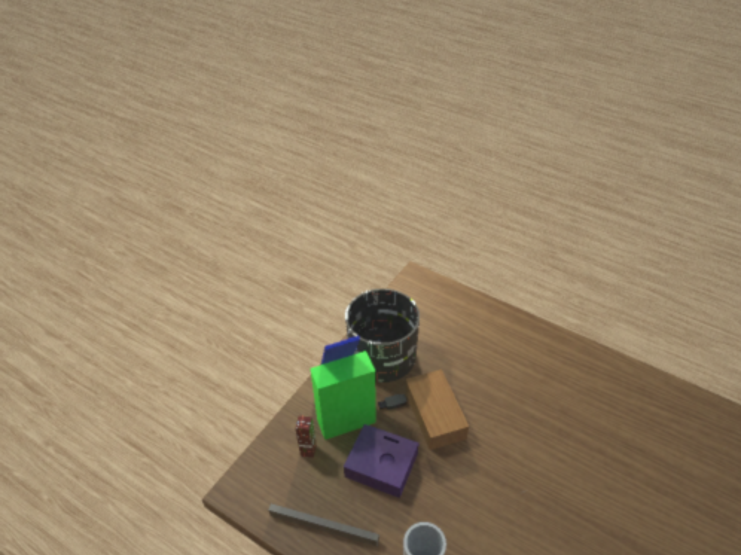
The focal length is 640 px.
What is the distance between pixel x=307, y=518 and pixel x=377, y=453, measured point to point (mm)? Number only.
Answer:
134
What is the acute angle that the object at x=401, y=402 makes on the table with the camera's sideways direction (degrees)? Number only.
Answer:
15
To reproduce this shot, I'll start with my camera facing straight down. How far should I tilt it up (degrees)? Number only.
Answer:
45
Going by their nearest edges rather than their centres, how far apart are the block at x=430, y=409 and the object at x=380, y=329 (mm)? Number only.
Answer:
26
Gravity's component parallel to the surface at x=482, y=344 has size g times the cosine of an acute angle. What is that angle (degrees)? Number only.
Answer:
90
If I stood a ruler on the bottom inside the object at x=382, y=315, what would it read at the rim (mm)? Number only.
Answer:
96
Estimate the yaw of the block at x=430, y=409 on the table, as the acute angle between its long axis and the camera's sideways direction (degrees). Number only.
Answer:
73
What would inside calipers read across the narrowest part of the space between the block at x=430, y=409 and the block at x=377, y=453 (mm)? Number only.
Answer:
19
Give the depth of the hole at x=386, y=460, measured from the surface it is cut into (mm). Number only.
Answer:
6
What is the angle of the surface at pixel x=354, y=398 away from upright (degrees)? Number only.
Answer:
0
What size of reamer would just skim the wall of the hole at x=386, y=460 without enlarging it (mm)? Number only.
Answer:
23
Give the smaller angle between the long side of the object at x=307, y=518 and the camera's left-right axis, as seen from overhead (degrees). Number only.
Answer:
17
